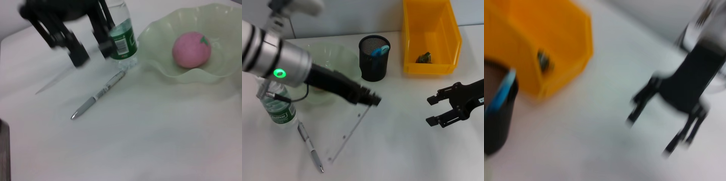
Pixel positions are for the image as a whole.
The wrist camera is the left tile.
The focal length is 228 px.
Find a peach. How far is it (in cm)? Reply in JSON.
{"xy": [190, 49], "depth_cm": 38.3}
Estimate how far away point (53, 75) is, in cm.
52.3
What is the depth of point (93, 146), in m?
0.353
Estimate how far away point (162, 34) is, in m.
0.472
